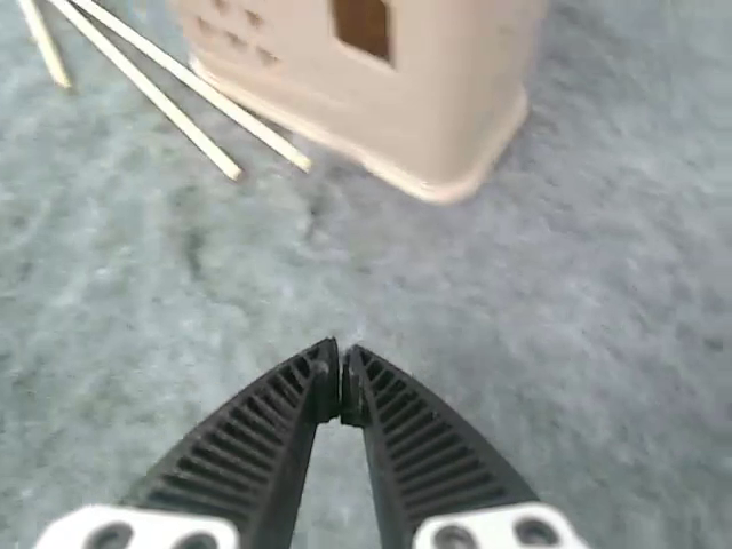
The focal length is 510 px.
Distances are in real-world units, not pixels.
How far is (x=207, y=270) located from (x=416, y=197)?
84mm

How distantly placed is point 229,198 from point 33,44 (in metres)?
0.144

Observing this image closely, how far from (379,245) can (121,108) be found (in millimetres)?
134

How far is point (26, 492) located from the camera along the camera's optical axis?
0.528 ft

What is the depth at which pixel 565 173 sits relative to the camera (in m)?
0.205

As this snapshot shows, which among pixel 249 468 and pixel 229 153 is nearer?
pixel 249 468

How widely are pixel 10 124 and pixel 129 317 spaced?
118mm

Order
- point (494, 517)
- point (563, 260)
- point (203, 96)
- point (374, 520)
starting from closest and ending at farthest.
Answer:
point (494, 517)
point (374, 520)
point (563, 260)
point (203, 96)

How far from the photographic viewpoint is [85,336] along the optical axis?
0.183m

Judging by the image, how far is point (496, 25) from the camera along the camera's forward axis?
0.144 m

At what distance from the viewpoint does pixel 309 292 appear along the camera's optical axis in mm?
187

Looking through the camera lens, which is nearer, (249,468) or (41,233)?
(249,468)

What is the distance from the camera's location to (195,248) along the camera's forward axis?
0.644 ft

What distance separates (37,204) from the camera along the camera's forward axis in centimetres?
20.8

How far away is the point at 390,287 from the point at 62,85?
182mm

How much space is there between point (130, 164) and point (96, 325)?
7.1cm

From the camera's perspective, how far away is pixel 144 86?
0.232 meters

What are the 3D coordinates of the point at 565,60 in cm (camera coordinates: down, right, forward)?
(-9.6, 8.3, 23.0)

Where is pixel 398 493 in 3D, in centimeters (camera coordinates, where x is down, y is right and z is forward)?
(3.6, 0.3, 8.5)

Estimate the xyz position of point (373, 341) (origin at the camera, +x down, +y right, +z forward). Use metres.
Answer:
(0.023, -0.002, 0.179)

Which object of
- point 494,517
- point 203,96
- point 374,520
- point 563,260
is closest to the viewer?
point 494,517

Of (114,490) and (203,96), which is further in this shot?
(203,96)

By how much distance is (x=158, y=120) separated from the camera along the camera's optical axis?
0.737 ft
